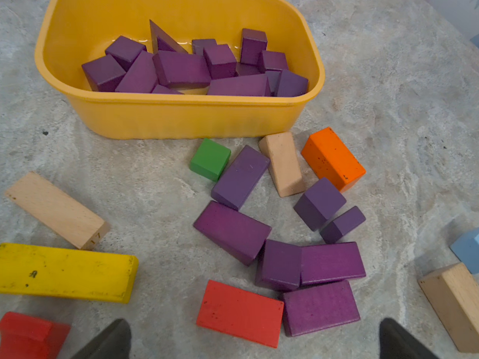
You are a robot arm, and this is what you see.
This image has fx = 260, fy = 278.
Prompt: Which sideways nudge to the green cube at <210, 159> is the risky one with the yellow bar nearby, right or left from the camera's view?
Response: left

Prompt: If the picture were flipped upside down, would the orange block at <333, 159> be below the red block at <239, 312>?
Response: yes

Prompt: Going to the orange block at <333, 159> after the green cube at <210, 159>, would the gripper head right or left?
Response: right

Prompt: Sorting objects by depth in ascending order, with depth measured from the camera, which comes last, the green cube at <210, 159> or the red arch?
Response: the green cube

Prompt: In a selfie-style mirrored version of this photo, is the red arch on the right side?
Response: yes

Prompt: Of the red arch and the orange block at <333, 159>, is the orange block at <333, 159> the one that isn't nearer the camera?
Response: yes

